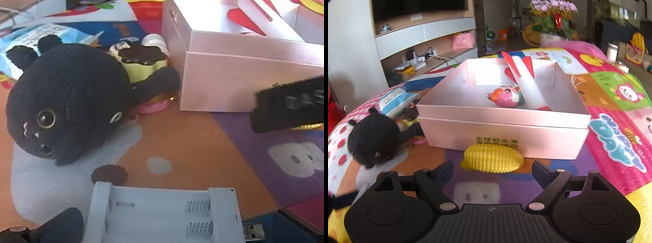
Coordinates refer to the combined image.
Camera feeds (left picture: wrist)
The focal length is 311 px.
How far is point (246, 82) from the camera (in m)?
0.238
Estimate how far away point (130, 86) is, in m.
0.201
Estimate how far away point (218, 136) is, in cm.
22.9
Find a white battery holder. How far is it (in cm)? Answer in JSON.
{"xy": [165, 236], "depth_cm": 13.3}
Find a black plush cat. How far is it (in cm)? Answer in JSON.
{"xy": [68, 99], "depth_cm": 15.6}
